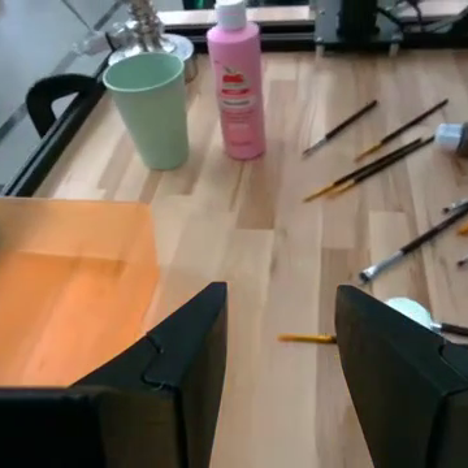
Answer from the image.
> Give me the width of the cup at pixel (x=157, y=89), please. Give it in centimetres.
6.7
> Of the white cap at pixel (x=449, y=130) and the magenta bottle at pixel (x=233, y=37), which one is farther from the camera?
white cap
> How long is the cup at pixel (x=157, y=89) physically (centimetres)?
12.0
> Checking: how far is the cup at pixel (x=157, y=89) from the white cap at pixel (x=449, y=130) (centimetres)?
30.4
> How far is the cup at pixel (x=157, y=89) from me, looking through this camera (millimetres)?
400
